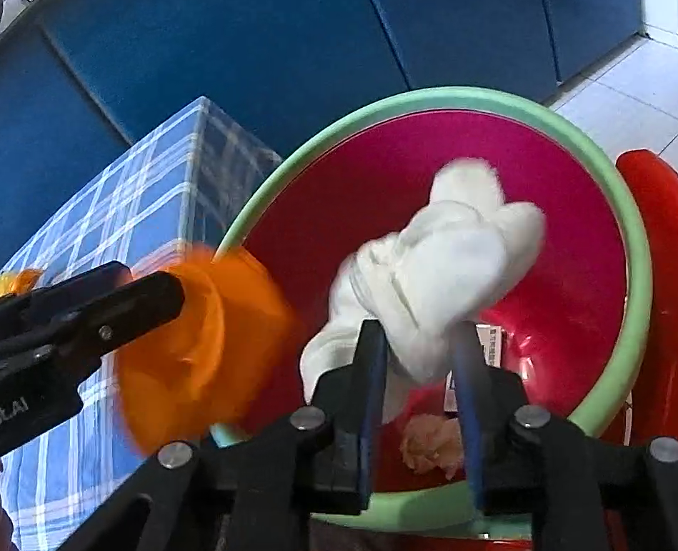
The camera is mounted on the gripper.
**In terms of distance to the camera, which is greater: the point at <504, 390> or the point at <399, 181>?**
the point at <399, 181>

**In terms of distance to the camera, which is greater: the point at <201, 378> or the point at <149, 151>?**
the point at <149, 151>

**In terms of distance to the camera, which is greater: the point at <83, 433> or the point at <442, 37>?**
the point at <442, 37>

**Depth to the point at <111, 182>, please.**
roughly 16.9 inches

